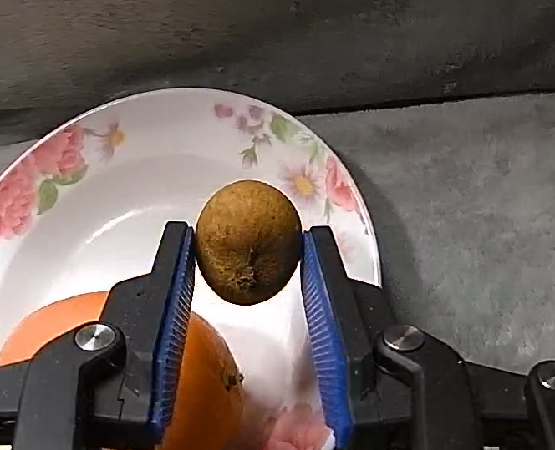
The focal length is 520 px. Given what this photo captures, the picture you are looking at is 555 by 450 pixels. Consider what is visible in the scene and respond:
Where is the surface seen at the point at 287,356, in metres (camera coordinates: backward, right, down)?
(-0.159, 0.004, 0.042)

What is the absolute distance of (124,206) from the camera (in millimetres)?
212

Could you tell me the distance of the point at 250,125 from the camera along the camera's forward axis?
0.630 ft

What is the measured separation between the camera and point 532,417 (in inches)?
2.90

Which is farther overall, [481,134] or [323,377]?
[481,134]

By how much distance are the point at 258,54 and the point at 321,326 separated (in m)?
0.132

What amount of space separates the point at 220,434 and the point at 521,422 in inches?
3.13

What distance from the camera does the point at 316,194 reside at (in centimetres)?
17.3

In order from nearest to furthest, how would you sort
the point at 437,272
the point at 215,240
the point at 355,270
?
the point at 215,240 < the point at 355,270 < the point at 437,272

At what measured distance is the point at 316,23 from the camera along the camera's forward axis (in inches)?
7.11

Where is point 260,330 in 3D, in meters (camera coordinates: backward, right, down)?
(-0.172, -0.005, 0.036)

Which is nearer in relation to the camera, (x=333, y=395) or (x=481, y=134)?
(x=333, y=395)

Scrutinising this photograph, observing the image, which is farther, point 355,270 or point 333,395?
point 355,270

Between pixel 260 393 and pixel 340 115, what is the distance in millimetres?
121

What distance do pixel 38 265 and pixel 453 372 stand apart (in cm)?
18.2

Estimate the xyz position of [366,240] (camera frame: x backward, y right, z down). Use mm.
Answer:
(-153, 26, 5)

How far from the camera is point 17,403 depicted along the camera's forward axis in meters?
0.072

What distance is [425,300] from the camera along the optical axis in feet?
0.559

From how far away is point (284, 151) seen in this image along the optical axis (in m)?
0.183

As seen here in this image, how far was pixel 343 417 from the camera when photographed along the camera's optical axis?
0.258ft

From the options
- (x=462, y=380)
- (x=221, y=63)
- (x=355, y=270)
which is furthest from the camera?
(x=221, y=63)

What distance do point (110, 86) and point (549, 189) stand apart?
0.618 feet

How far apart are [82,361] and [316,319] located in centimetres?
4.7
